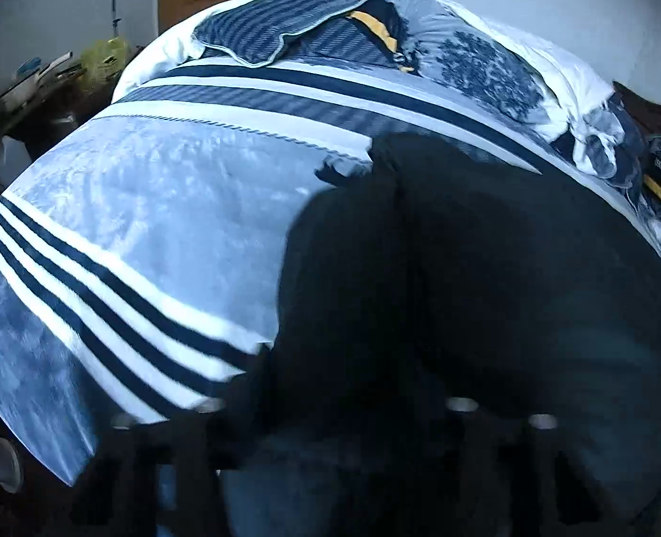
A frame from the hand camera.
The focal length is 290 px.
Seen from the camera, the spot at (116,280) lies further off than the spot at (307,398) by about 8.3 centimetres.
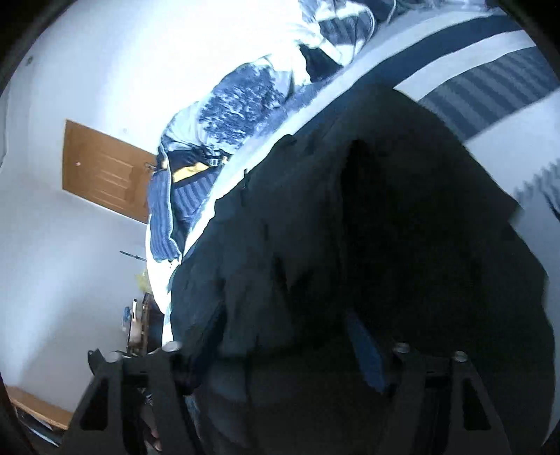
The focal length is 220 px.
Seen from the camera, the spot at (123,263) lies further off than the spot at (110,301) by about 31.3 centimetres.
